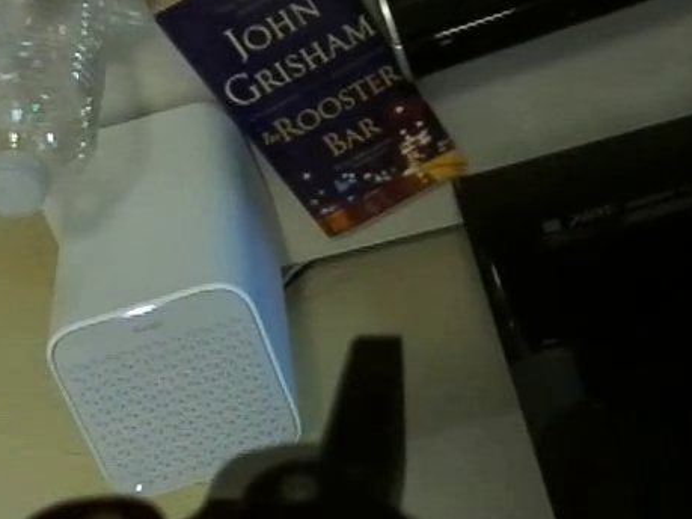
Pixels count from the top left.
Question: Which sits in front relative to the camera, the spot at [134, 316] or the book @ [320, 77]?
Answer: the spot at [134, 316]

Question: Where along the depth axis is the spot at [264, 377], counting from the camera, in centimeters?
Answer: 57.2 centimeters

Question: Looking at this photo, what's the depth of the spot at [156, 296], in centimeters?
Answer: 55.0 centimeters

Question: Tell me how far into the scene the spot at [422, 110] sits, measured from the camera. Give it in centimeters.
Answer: 68.8 centimeters

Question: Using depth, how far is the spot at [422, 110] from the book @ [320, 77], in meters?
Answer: 0.069 meters

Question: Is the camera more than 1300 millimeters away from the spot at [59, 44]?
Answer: no

